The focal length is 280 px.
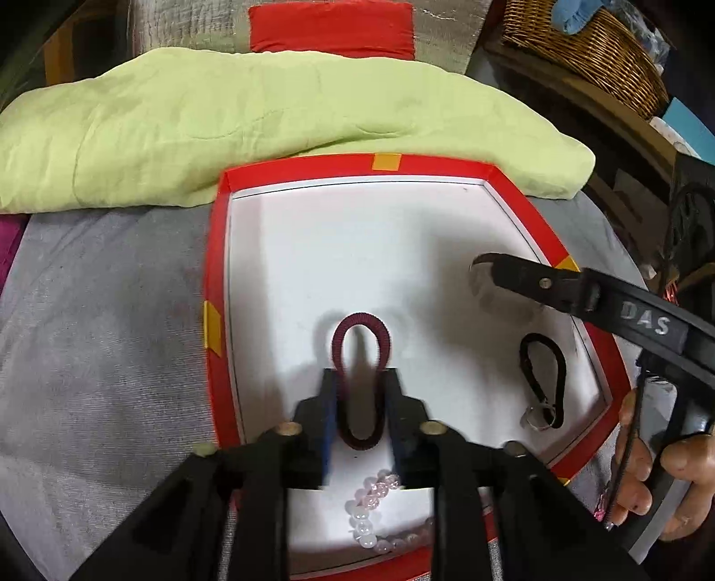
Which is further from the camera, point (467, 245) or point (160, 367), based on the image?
point (467, 245)

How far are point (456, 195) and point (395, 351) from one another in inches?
6.91

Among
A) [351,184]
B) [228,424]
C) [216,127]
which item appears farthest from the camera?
[351,184]

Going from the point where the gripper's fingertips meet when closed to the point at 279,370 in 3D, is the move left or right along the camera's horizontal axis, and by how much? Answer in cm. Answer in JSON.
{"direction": "left", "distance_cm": 3.9}

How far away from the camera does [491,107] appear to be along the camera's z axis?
244mm

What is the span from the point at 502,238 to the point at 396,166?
114mm

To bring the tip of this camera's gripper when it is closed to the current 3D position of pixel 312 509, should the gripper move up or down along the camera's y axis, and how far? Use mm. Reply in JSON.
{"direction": "down", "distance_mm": 58}

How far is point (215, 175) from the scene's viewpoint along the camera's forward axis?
0.173 m

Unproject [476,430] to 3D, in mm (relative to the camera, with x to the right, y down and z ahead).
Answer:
(65, 67, 128)

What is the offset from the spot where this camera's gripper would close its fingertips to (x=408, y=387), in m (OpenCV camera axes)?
(0.027, 0.007, 0.006)

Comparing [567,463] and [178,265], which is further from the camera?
[178,265]

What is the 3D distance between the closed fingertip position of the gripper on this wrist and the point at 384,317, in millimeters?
42

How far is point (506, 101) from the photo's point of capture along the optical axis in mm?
254

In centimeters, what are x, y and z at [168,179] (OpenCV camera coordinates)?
(-14.4, -9.6, 15.5)

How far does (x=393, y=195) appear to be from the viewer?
217 mm

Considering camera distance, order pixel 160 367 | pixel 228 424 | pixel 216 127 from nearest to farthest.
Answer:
pixel 228 424 → pixel 160 367 → pixel 216 127

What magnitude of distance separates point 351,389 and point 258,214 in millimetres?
142

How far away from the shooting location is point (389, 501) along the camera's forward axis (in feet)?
0.340

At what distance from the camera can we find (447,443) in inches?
2.82

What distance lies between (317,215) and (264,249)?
0.159 ft

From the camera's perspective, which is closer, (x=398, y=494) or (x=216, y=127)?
(x=398, y=494)

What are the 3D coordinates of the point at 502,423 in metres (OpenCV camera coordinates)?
(0.084, 0.067, 0.131)

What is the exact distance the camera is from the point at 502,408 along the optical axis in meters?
0.136

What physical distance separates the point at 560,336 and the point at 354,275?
0.166m

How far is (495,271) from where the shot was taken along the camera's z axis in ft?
0.458

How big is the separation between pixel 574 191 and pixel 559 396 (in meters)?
0.363

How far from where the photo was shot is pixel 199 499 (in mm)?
46
